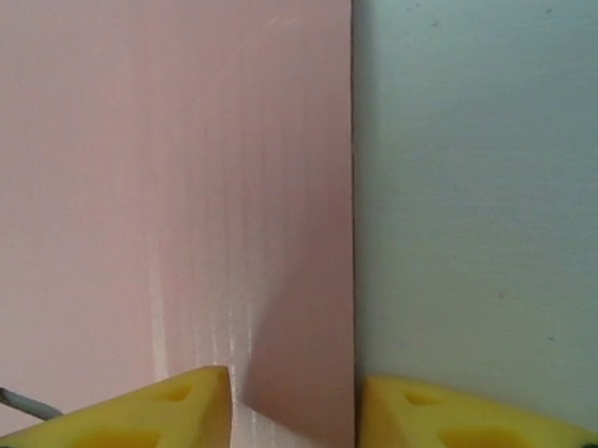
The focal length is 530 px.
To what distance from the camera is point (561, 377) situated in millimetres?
75

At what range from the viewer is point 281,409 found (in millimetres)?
98

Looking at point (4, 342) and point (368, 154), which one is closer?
point (368, 154)

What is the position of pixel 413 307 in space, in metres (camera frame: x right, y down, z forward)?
(0.018, 0.013, 0.085)

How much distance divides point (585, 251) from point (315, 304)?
0.04 metres

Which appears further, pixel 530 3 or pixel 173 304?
pixel 173 304

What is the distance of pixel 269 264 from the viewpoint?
0.10m

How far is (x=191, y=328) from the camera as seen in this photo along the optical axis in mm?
105

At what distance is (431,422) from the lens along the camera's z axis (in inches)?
2.85

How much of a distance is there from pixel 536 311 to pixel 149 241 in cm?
7.3

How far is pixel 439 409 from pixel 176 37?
77 millimetres

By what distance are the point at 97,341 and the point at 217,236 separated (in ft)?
0.13

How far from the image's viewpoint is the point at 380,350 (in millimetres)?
89

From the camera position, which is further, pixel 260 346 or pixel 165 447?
pixel 260 346

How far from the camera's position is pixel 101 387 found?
12.0cm

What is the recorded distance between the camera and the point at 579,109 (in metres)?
0.07

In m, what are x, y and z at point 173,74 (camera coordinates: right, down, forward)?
(-0.024, -0.028, 0.098)

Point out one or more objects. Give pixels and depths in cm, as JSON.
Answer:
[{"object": "pink sheet", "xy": [112, 131], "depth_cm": 10.4}]
